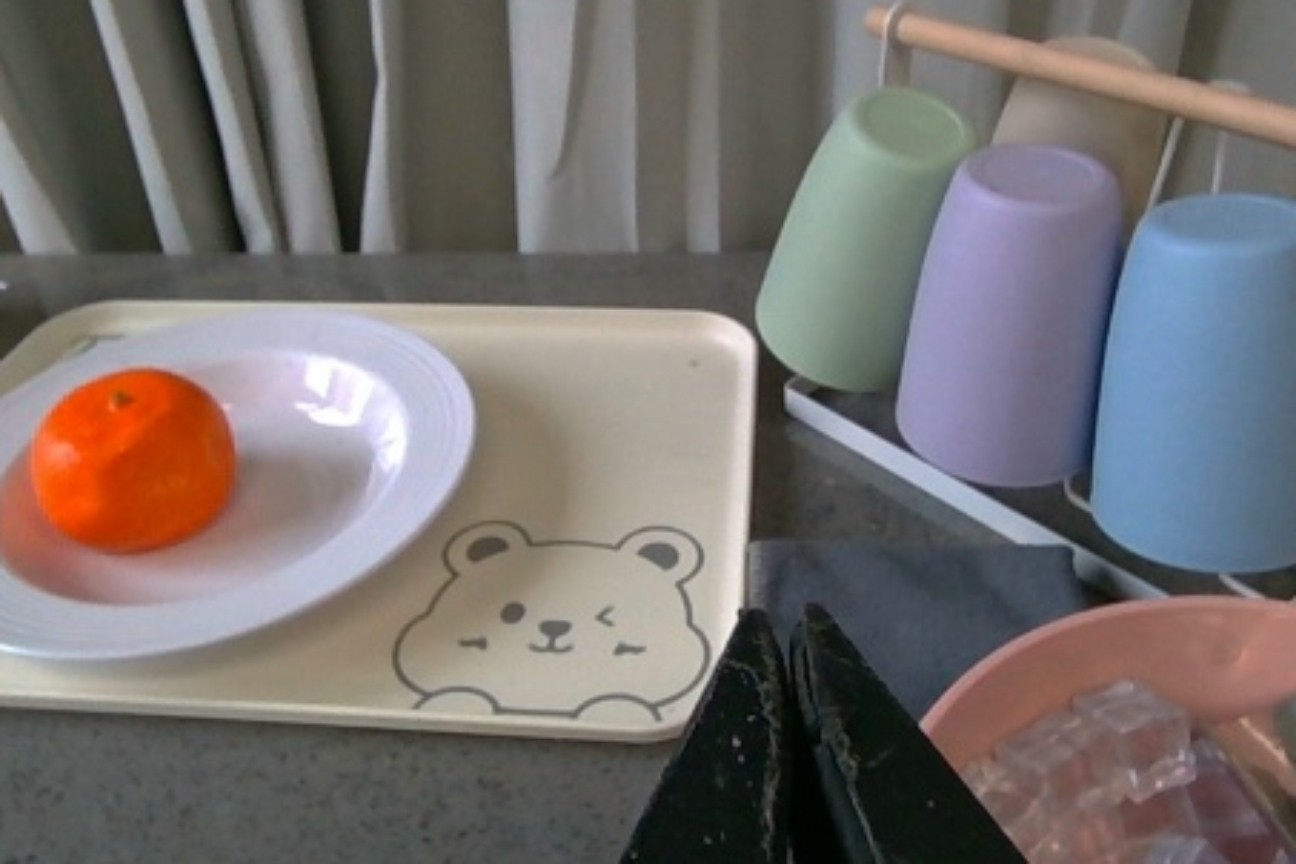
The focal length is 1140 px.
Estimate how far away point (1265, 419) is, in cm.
33.3
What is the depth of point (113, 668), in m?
0.403
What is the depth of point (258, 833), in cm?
35.0
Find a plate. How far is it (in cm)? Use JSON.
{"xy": [353, 416], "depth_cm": 52.3}
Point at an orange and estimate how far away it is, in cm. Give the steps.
Location: (135, 450)
Endpoints: (111, 373), (154, 547)
Span in pixels = √((154 - 111)² + (547 - 373)²) = 179 px
Real span ≈ 7.2 cm
Distance = focal length · real span / span in pixels = 1140 · 7.2 / 179 = 45.9 cm
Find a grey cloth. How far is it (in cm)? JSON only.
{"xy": [925, 613], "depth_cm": 39.9}
